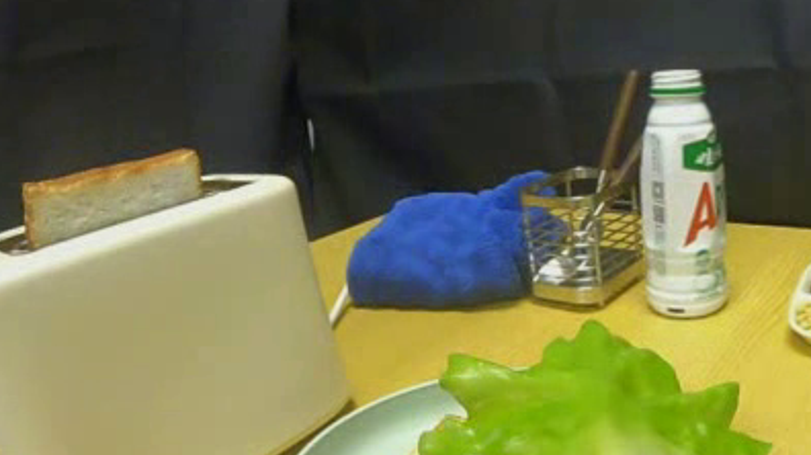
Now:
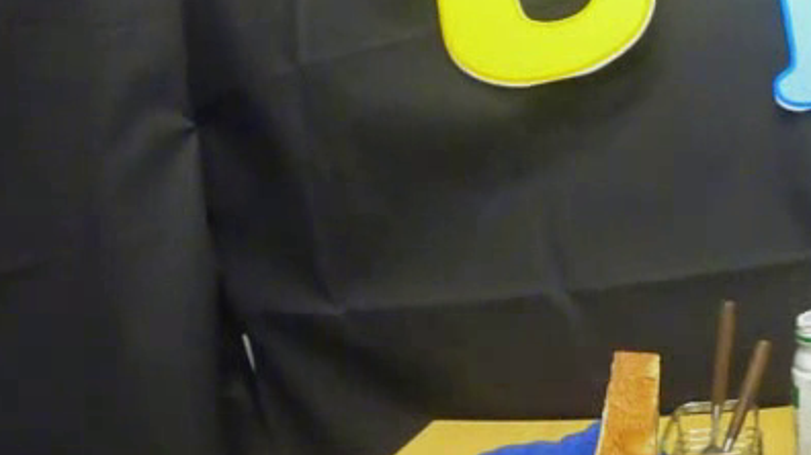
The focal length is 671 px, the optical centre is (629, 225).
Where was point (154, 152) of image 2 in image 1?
out of view
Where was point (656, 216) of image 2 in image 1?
[635, 19]
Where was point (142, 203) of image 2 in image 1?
[229, 4]
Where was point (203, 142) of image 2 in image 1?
out of view
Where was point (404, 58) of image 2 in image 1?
out of view
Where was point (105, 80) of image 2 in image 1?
out of view
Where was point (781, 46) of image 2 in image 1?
out of view
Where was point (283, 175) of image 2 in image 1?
out of view
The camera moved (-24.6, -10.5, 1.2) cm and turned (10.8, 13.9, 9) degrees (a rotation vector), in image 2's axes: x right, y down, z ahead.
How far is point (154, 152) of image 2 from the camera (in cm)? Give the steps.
In image 1: out of view, so can't triangulate
Depth by eye ≈ 83.9 cm
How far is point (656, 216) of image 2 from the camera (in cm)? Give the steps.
In image 1: (635, 19)
Lens distortion: too large to triangulate
Depth by eye ≈ 77.0 cm
